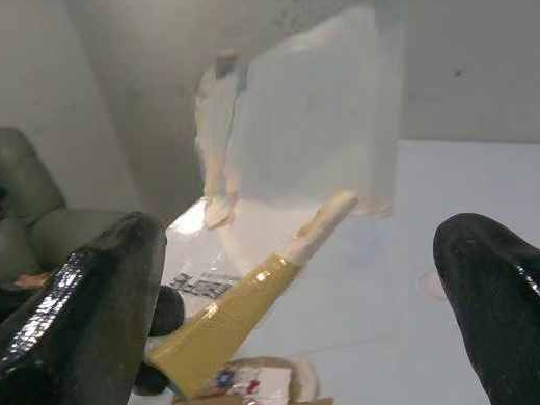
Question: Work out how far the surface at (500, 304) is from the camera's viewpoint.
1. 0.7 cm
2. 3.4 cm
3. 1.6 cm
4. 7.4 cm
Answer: 4. 7.4 cm

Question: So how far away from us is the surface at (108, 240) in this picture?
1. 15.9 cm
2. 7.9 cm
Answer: 2. 7.9 cm

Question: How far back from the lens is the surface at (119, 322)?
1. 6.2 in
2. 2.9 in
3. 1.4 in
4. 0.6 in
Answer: 2. 2.9 in

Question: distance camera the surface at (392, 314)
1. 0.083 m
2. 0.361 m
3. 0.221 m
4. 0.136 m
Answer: 2. 0.361 m

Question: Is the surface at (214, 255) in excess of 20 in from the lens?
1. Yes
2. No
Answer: 2. No

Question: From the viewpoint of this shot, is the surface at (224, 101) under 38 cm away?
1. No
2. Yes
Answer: 2. Yes

